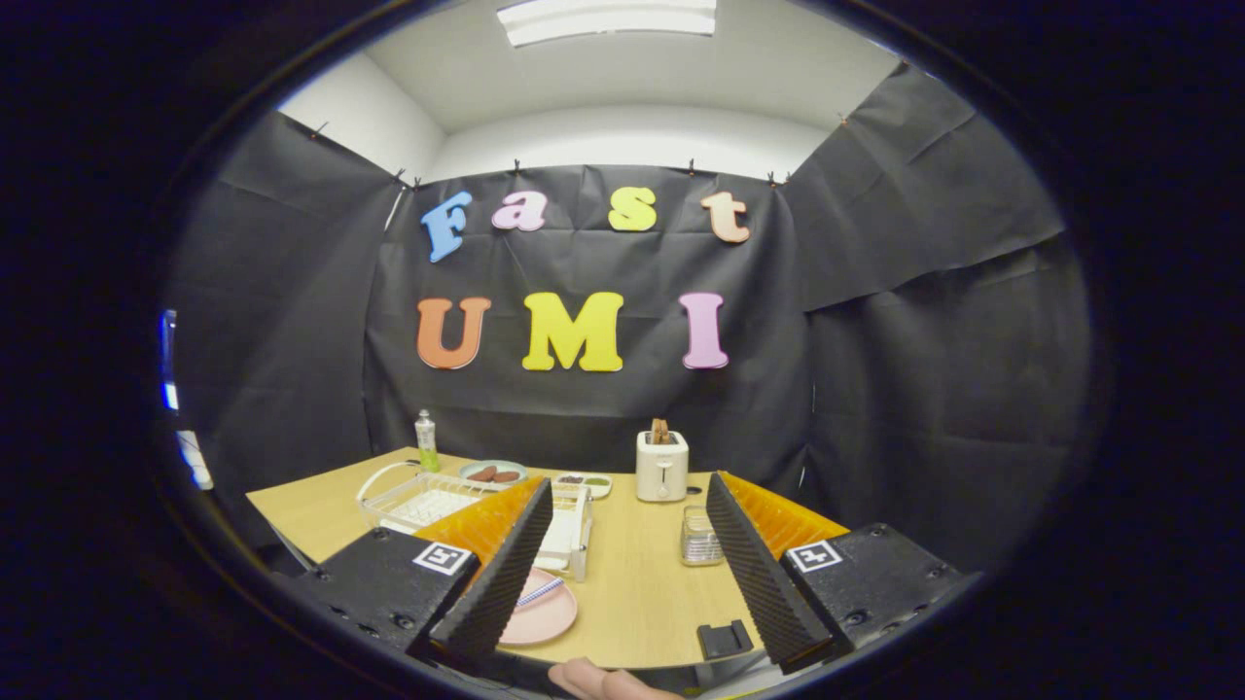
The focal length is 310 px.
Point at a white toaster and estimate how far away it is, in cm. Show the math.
Pixel: (661, 467)
Edges: (636, 466), (687, 466)
Span in the image = 687 − 636 = 51 px
Physical span ≈ 11.8 cm
Depth = focal length × physical span ÷ span in the image = 310 × 11.8 ÷ 51 = 71.7 cm
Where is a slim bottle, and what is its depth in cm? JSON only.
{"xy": [426, 442], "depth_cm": 70.9}
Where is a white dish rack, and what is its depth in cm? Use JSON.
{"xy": [574, 530], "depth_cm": 37.6}
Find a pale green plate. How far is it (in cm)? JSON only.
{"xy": [493, 472], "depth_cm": 77.9}
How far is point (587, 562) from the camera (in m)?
0.397
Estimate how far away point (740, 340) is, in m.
1.086
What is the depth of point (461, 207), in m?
1.056
